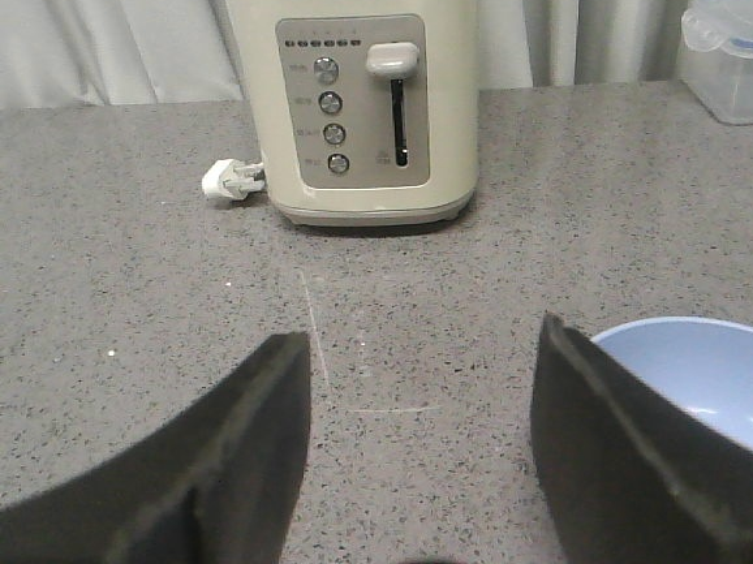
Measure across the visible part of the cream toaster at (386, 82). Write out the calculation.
Actual size: about 14.2 cm
Edge pixels: (242, 81), (477, 84)
Size in pixels = sqrt((477 - 242)^2 + (84 - 81)^2) = 235 px
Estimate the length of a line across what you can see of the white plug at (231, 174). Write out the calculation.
Actual size: about 3.2 cm
Edge pixels: (227, 159), (238, 201)
Size in pixels = sqrt((238 - 227)^2 + (201 - 159)^2) = 43 px
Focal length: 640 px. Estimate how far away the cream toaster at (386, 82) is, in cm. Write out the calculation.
Depth = focal length * actual size / size in pixels = 640 * 14.2 / 235 = 38.7 cm
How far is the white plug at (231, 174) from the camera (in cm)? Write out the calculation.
Depth = focal length * actual size / size in pixels = 640 * 3.2 / 43 = 47.6 cm
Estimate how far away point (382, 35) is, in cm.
35.2
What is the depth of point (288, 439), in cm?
10.0
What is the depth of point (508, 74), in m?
0.638
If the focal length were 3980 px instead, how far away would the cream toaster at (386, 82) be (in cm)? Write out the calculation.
Depth = focal length * actual size / size in pixels = 3980 * 14.2 / 235 = 240.5 cm
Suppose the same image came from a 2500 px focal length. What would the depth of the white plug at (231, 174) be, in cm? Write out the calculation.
Depth = focal length * actual size / size in pixels = 2500 * 3.2 / 43 = 186.0 cm
